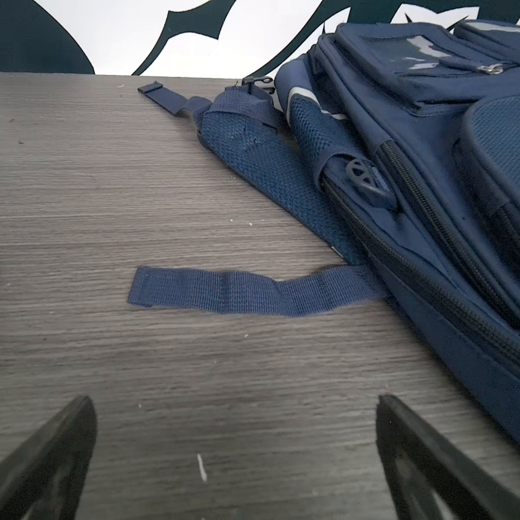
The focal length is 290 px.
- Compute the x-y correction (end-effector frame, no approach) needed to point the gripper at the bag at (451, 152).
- Right 149 mm and up 55 mm.
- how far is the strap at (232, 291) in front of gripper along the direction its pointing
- 90 mm.
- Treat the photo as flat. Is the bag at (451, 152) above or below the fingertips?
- Above.
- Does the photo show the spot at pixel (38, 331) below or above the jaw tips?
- Above.
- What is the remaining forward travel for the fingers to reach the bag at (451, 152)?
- 137 mm.
